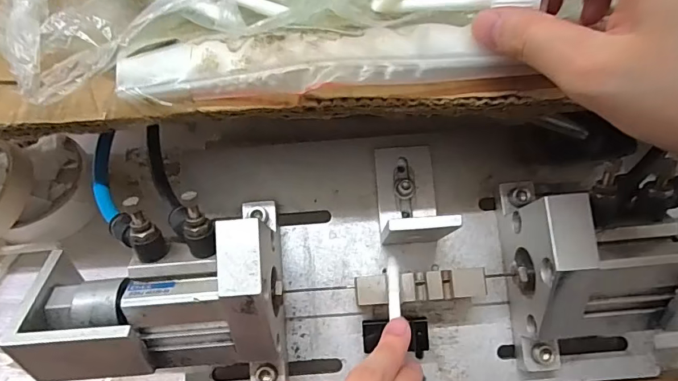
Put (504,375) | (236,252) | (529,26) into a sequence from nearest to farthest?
(529,26)
(236,252)
(504,375)

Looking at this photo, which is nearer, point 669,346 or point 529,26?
point 529,26

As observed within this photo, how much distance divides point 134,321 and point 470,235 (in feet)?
0.63

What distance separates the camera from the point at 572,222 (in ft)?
0.66

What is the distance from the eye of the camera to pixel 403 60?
0.20 metres

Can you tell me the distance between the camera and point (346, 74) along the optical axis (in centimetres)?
19.4

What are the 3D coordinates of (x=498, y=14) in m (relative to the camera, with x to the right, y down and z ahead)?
(0.065, -0.071, 0.184)

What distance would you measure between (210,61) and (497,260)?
19.5 centimetres

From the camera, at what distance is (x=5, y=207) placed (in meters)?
0.30

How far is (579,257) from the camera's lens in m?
0.20

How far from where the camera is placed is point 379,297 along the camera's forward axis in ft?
0.76

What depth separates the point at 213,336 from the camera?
220 mm

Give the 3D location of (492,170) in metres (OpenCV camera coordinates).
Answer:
(0.097, -0.012, 0.278)

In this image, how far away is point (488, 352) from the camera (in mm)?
253

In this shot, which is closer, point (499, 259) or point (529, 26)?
point (529, 26)

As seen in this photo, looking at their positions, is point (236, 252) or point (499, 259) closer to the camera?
point (236, 252)

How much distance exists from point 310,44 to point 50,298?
18.7 cm

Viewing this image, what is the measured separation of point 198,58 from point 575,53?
0.15 m

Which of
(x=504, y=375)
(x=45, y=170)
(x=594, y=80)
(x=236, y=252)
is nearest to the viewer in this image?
(x=594, y=80)

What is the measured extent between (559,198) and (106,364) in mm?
233

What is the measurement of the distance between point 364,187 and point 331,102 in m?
0.09

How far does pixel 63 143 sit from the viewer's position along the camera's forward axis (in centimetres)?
34.7

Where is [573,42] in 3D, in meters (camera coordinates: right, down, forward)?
(0.082, -0.051, 0.156)
